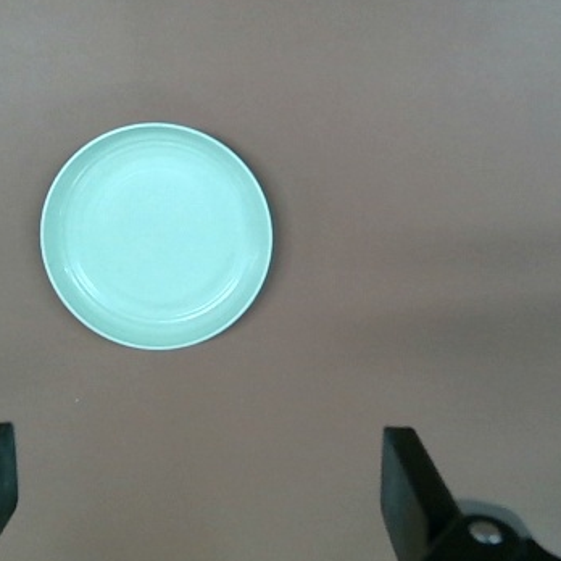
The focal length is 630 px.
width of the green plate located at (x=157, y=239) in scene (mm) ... 198
